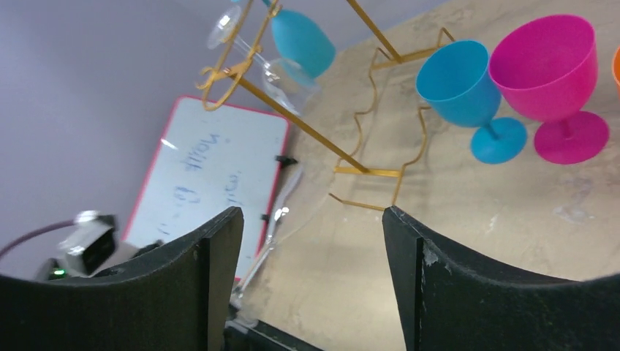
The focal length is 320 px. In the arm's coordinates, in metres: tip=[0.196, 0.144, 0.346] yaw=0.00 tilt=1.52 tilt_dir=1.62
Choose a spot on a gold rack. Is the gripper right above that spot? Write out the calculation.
Gold rack: pixel (233, 72)
Going straight down, the gripper lands at: (525, 319)
Error right in the image ≈ -0.128 m
Error up in the image ≈ 0.229 m
Image right, in the arm's axes = (cos(yaw), sin(yaw)) = (cos(0.00), sin(0.00)) = (1.000, 0.000)
Image up, in the arm's axes = (-sin(yaw), cos(yaw)) = (0.000, 1.000)
Move = error right * image right + error up * image up = -0.128 * (1.000, 0.000) + 0.229 * (0.000, 1.000) = (-0.128, 0.229) m
New position = tip + move = (0.196, 0.144) + (-0.128, 0.229) = (0.068, 0.373) m
Distance to move = sqrt((-0.128)^2 + 0.229^2) = 0.262 m
Lined up (within 0.02 m)? 0.262 >= 0.02, so no
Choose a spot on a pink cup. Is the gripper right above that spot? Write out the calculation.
Pink cup: pixel (543, 65)
Going straight down, the gripper lands at: (525, 319)
Error right in the image ≈ 0.126 m
Error up in the image ≈ 0.220 m
Image right, in the arm's axes = (cos(yaw), sin(yaw)) = (cos(0.00), sin(0.00)) = (1.000, 0.000)
Image up, in the arm's axes = (-sin(yaw), cos(yaw)) = (0.000, 1.000)
Move = error right * image right + error up * image up = 0.126 * (1.000, 0.000) + 0.220 * (0.000, 1.000) = (0.126, 0.220) m
New position = tip + move = (0.196, 0.144) + (0.126, 0.220) = (0.322, 0.364) m
Distance to move = sqrt(0.126^2 + 0.220^2) = 0.254 m
Lined up (within 0.02 m)? 0.254 >= 0.02, so no
